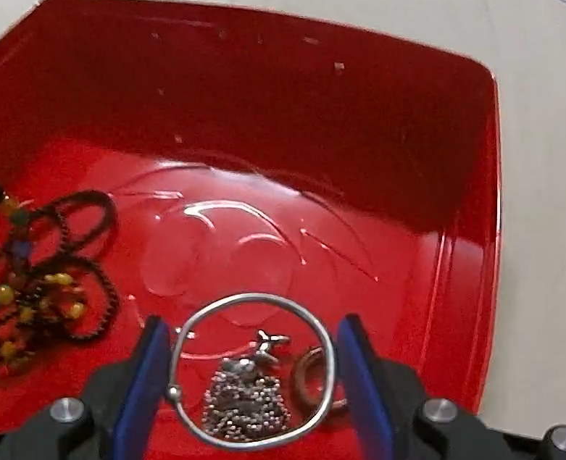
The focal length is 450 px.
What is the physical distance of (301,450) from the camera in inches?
6.22

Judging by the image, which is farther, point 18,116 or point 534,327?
point 18,116

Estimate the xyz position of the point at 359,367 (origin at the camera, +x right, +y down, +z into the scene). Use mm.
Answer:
(18, 31, 97)

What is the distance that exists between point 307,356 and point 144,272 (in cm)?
8.3

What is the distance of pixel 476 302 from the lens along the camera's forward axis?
134 mm

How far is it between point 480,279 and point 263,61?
0.484 feet

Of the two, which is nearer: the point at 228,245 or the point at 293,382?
the point at 293,382

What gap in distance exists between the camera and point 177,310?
0.613 ft

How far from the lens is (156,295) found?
19.0 centimetres

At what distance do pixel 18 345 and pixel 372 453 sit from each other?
6.20 inches

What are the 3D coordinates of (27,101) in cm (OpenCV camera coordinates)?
(-15.0, -7.6, 22.4)

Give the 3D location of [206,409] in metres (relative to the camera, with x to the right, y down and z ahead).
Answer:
(-0.029, 0.070, 0.161)

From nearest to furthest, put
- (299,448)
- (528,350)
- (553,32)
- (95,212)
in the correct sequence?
(299,448) → (528,350) → (95,212) → (553,32)

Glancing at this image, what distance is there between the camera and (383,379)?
9.1 cm

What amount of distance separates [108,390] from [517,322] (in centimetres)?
17.9

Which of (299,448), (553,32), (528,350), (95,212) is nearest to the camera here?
(299,448)

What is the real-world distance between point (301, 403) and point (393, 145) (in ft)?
0.437

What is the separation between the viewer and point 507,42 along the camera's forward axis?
30.9 cm

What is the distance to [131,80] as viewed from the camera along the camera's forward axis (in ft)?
0.804

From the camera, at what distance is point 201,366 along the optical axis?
0.573ft

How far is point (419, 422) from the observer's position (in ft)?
0.249

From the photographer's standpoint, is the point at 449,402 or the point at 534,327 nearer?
the point at 449,402

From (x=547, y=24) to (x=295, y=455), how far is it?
0.415 m
